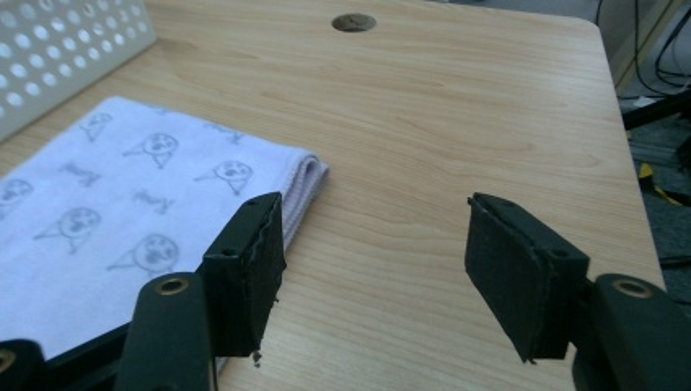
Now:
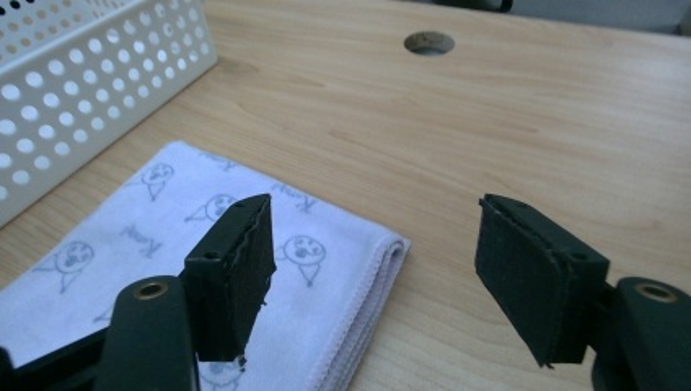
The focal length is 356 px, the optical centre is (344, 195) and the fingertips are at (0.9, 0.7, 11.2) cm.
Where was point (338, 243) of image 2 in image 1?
[262, 164]
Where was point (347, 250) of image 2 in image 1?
[270, 167]
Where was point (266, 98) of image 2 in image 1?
[203, 69]
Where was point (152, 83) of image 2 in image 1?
[89, 55]
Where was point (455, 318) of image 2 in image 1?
[367, 222]
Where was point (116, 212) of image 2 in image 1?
[55, 154]
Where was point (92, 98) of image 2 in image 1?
[24, 64]
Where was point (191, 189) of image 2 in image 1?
[128, 131]
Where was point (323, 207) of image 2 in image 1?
[250, 140]
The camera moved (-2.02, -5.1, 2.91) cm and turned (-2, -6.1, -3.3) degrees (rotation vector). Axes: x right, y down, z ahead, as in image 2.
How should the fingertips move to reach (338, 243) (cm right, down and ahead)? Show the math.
In image 1: (262, 164)
Lens distortion: small
Corrected for the turn = (262, 164) rotated by (2, 6.1, 3.3) degrees = (303, 149)
Shift in y = 149 − 243 = -94 px
Pixels from centre = 149 − 195 = -46 px
Depth = (focal length × move down − pixels from centre × move ahead) / shift = (356 × (-5.1) − (-46) × 2.91) / (-94) = (-1815.6 − (-133.86)) / (-94) = -1681.74 / (-94) = 17.9 cm
Right of the camera = (x − centre x) × depth / focal length = (338 − 344) × 17.9 / 356 = -0.3 cm
Down from the camera = (y − centre y) × depth / focal length = (243 − 195) × 17.9 / 356 = 2.4 cm
Offset = (right, down, depth) − fingertips = (-0.3, 2.4, 17.9) − (0.9, 0.7, 11.2) = (-1.2, 1.7, 6.7) cm
Between the fingers? no
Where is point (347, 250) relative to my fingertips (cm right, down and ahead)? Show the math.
In image 1: (270, 167)
Lens distortion: small
Corrected for the turn = (270, 167) rotated by (2, 6.1, 3.3) degrees = (311, 152)
Shift in y = 152 − 250 = -98 px
Pixels from centre = 152 − 195 = -43 px
Depth = (focal length × move down − pixels from centre × move ahead) / shift = (356 × (-5.1) − (-43) × 2.91) / (-98) = (-1815.6 − (-125.13)) / (-98) = -1690.47 / (-98) = 17.2 cm
Right of the camera = (x − centre x) × depth / focal length = (347 − 344) × 17.2 / 356 = 0.1 cm
Down from the camera = (y − centre y) × depth / focal length = (250 − 195) × 17.2 / 356 = 2.7 cm
Offset = (right, down, depth) − fingertips = (0.1, 2.7, 17.2) − (0.9, 0.7, 11.2) = (-0.8, 2.0, 6.0) cm
Between the fingers? no
